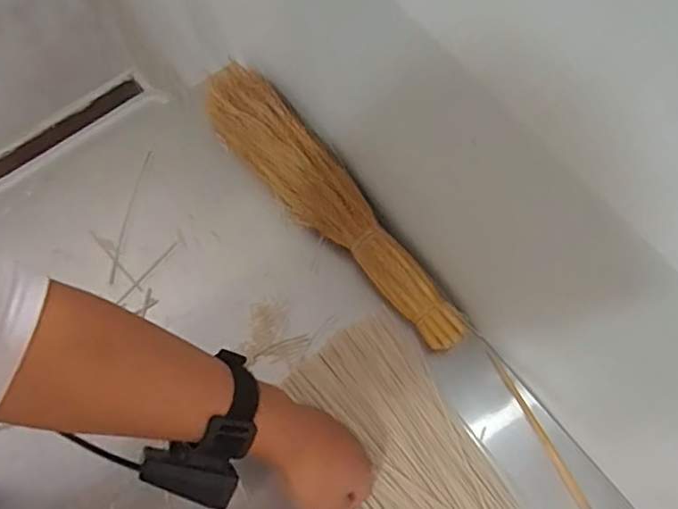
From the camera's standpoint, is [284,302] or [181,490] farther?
[284,302]

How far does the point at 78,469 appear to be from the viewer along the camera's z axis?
650 millimetres

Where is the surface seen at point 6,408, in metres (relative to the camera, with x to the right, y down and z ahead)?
(-0.190, 0.088, 0.335)

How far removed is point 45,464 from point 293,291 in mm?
328

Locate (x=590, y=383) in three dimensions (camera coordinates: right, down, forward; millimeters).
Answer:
(257, 132, 610)

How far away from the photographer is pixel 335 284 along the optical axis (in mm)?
667

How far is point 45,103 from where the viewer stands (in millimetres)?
1406

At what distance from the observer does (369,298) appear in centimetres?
66.0

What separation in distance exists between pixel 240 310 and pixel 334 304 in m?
0.105

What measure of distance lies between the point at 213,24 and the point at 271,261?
1.279ft

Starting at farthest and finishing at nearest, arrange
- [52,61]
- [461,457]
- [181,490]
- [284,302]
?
[52,61] > [284,302] > [461,457] > [181,490]

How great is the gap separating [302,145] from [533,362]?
1.122 ft

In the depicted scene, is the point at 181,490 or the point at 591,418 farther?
the point at 591,418

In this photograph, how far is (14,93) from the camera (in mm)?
1321

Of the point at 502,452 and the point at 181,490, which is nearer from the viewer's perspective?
the point at 181,490

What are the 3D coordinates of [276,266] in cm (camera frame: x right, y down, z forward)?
(-7.1, 1.4, 67.7)

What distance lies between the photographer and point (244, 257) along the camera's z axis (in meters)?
0.685

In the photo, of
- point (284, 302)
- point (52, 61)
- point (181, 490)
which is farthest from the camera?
point (52, 61)

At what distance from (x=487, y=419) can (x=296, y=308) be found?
0.789 ft

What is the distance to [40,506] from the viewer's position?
25.09 inches

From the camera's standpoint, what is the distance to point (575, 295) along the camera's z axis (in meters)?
0.614

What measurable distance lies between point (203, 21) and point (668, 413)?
0.752 m

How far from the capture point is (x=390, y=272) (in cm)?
62.9
